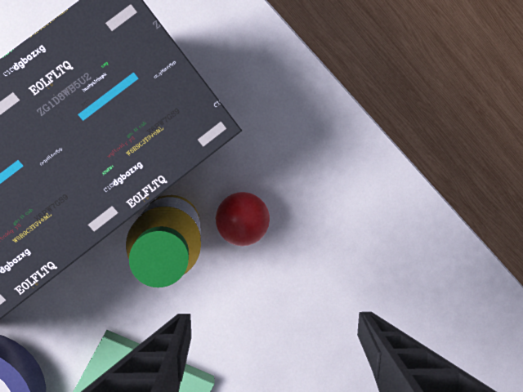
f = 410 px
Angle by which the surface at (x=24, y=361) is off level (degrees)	90
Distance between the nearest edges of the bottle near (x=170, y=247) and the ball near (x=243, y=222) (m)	0.011
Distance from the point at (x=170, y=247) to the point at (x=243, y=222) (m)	0.078
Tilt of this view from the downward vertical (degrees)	11
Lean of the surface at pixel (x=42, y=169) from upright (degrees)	90
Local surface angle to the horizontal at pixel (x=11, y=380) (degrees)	0
